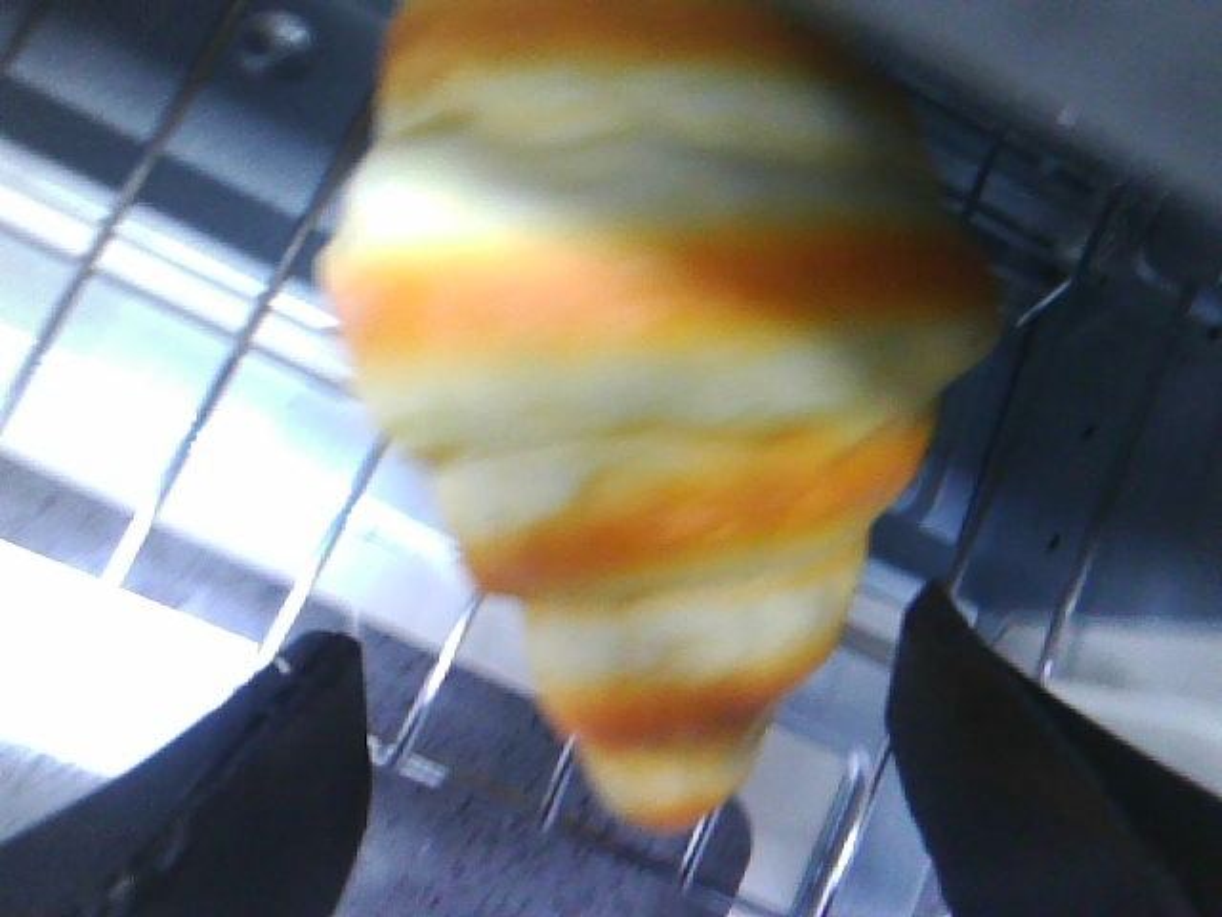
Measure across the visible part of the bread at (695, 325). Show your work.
True size: about 7.0 cm
Opposite edges: (430, 481), (936, 185)
Size in pixels = sqrt((936 - 430)^2 + (481 - 185)^2) = 586 px
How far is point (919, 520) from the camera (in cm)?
19.4
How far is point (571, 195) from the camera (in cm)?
9.3
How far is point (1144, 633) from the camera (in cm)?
15.2
